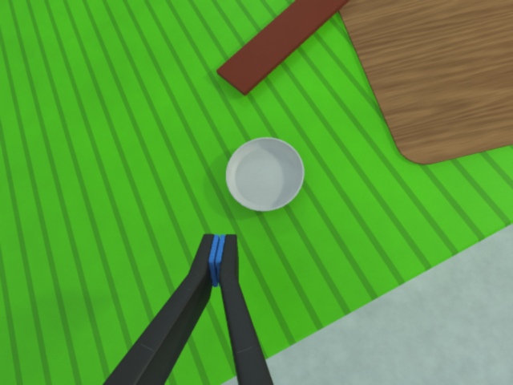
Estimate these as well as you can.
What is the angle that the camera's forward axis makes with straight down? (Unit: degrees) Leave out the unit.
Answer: 19
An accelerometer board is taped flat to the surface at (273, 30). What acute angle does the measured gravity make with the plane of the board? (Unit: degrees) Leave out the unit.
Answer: 90
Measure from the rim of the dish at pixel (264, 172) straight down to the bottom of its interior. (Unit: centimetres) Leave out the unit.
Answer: 0.6
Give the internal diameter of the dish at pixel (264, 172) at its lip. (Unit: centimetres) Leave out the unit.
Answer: 5.2
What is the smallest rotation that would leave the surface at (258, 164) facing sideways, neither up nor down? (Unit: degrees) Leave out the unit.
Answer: 90
